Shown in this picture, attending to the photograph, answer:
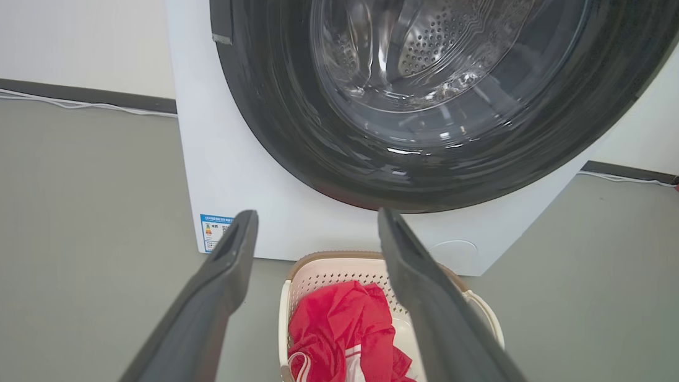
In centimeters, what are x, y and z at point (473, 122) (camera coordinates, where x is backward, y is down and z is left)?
(-40.5, -9.3, -17.8)

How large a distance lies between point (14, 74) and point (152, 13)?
0.554 meters

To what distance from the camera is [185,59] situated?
316 millimetres

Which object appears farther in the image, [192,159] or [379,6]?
[192,159]

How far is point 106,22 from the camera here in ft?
2.559

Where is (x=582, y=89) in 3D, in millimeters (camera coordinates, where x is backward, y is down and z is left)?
(-339, -115, -275)

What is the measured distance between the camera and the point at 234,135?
15.22 inches

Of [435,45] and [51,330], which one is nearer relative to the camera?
[435,45]

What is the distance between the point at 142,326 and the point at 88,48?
0.874 m

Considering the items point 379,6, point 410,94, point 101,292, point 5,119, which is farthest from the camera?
point 5,119

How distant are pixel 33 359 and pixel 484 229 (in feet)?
2.402

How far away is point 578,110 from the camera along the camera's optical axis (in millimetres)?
355

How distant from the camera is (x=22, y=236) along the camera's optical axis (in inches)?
20.10

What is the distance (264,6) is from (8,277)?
61.5 cm

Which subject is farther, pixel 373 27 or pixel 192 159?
pixel 192 159

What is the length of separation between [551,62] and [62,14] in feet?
3.844

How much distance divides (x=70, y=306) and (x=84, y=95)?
79.8 centimetres

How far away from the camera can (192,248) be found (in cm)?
57.7

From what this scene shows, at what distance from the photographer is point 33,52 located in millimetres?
814

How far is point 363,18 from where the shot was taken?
0.328 metres

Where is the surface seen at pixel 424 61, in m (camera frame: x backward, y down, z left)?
(-0.370, -0.162, -0.105)

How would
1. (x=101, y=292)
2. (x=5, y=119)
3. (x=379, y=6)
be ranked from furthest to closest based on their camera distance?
(x=5, y=119), (x=101, y=292), (x=379, y=6)

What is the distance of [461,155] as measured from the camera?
40.9cm
